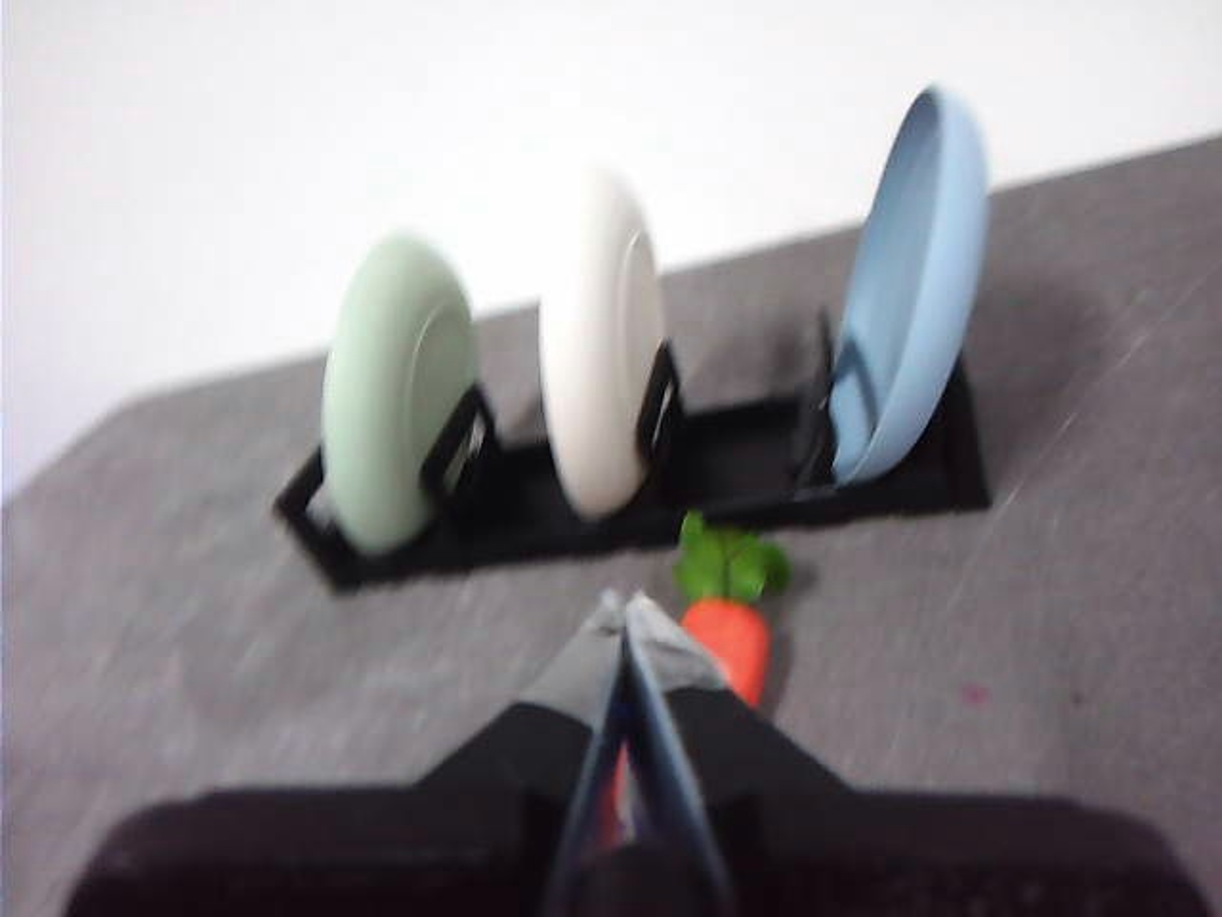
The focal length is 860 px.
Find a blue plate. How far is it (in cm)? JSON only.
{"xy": [871, 373], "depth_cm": 48.3}
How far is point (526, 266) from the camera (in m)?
0.84
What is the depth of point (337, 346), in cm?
42.5
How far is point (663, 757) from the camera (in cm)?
9.2
